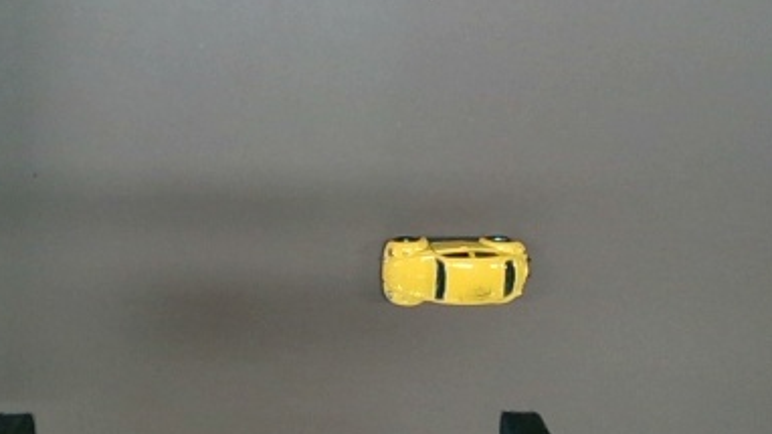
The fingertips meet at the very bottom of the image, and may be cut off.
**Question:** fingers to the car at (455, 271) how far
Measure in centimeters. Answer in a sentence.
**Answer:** The straight-line distance between the gripper tips and the car at (455, 271) is 39.3 cm.

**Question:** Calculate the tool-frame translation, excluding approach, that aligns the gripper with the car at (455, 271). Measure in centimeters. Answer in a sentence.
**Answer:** It's 10.4 cm right and 6.9 cm down in the gripper's frame.

